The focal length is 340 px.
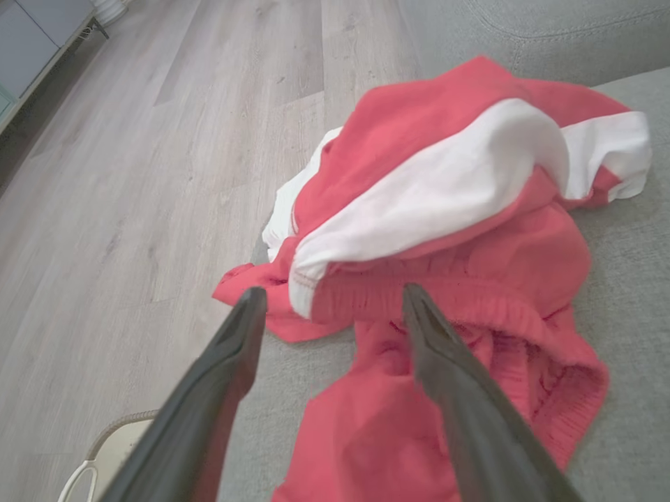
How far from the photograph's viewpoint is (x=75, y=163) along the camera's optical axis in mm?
1345

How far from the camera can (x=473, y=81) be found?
13.3cm

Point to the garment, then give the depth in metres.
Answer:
(445, 229), 0.104 metres

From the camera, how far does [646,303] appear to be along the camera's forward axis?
147 millimetres

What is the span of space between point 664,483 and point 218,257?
791 mm

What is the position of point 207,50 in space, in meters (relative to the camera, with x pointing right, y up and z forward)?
(-0.558, 0.881, 1.506)

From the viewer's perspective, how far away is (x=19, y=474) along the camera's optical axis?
648mm

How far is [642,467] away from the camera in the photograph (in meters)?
0.119

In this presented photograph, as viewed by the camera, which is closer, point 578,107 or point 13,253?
point 578,107

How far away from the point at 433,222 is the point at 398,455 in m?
0.076

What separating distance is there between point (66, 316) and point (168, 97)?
94.1 centimetres

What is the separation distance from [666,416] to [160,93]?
5.621ft

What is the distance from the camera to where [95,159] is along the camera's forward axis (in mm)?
1297

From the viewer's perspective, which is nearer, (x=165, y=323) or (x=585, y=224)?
(x=585, y=224)

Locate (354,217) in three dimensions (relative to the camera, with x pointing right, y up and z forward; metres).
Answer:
(0.006, 0.011, 0.112)

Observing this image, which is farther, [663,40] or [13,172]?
[13,172]

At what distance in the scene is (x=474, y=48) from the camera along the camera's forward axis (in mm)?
400

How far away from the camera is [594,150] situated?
0.523 feet
